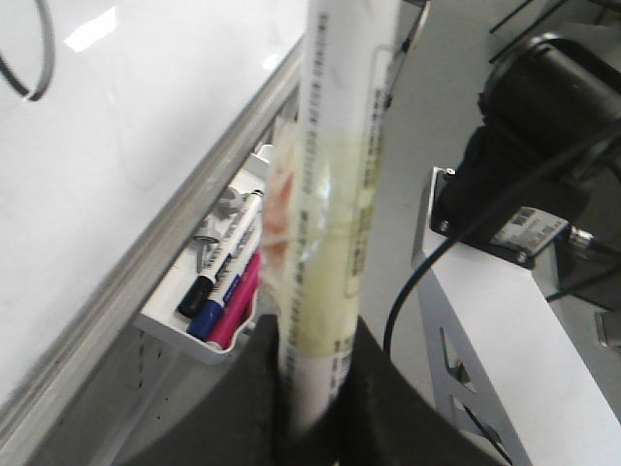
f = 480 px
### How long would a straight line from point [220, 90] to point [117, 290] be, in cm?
12.5

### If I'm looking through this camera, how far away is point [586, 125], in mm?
304

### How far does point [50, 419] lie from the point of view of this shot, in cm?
16.3

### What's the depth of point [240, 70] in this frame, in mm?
283

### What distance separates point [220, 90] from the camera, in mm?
265

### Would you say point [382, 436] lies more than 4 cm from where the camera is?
Yep

